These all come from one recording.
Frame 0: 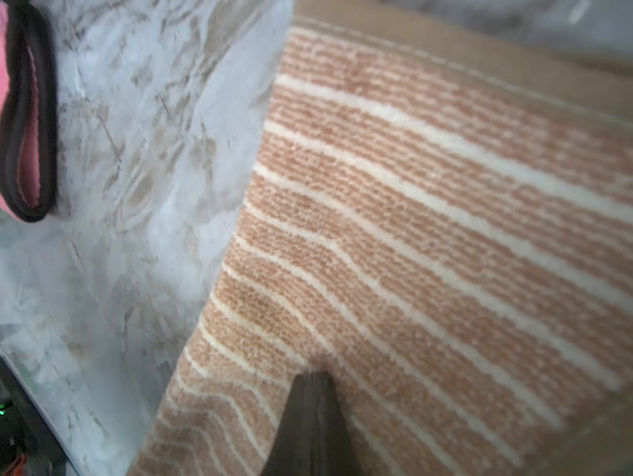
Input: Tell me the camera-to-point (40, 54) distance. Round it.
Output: 0.18 metres
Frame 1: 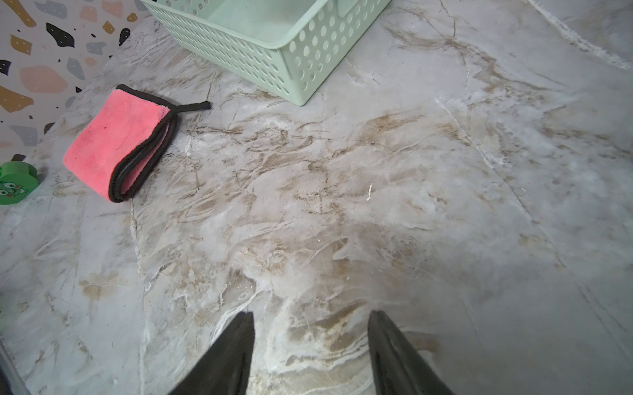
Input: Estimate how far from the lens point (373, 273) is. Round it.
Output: 0.18 metres
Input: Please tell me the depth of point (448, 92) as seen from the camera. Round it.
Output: 0.23 metres
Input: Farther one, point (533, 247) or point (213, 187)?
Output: Point (213, 187)
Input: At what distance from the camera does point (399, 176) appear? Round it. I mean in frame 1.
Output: 0.21 metres
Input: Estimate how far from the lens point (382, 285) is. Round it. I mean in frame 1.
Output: 0.18 metres
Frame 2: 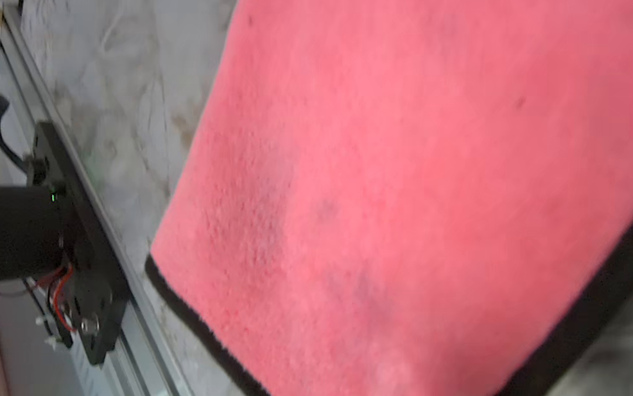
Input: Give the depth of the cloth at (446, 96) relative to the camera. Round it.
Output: 0.10 metres
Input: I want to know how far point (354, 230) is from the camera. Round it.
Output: 0.13 metres
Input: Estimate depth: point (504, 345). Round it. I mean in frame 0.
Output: 0.07 metres
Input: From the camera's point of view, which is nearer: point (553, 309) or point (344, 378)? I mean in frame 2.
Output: Point (553, 309)
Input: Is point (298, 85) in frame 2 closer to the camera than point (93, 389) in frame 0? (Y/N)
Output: Y
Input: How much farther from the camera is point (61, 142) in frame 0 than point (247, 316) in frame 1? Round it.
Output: 0.10 metres
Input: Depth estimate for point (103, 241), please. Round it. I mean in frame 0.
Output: 0.17 metres
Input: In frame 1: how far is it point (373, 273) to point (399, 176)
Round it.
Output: 0.09 metres
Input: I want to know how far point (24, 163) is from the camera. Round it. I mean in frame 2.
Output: 0.38 metres
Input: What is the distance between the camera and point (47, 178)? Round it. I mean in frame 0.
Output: 0.19 metres
